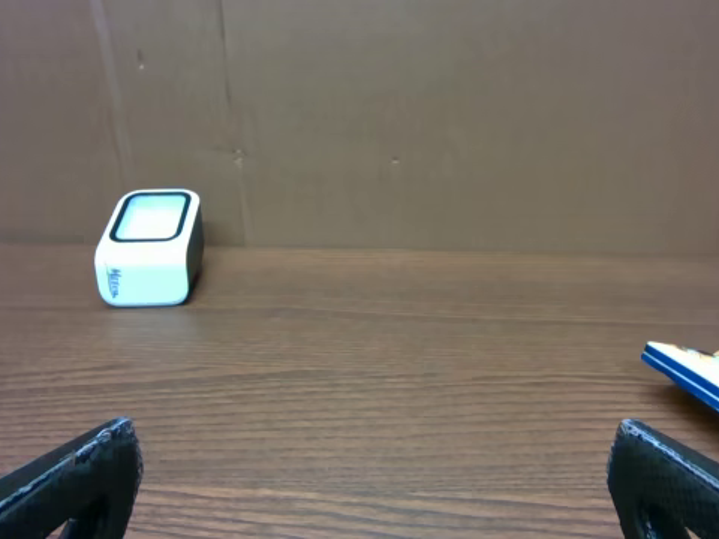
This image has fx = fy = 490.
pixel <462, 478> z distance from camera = 31 centimetres
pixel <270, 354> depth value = 44 centimetres
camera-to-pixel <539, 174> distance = 61 centimetres
